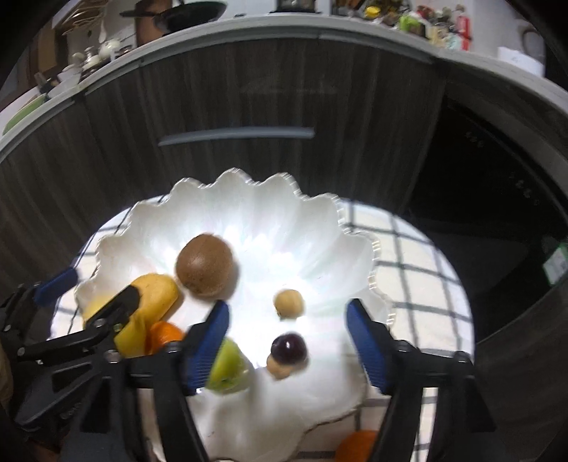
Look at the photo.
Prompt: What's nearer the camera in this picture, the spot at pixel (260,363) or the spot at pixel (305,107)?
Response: The spot at pixel (260,363).

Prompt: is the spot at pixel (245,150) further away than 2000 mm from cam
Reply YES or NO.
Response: NO.

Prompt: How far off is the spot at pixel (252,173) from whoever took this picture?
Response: Around 783 mm.

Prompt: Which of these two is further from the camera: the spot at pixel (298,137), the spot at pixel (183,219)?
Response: The spot at pixel (298,137).

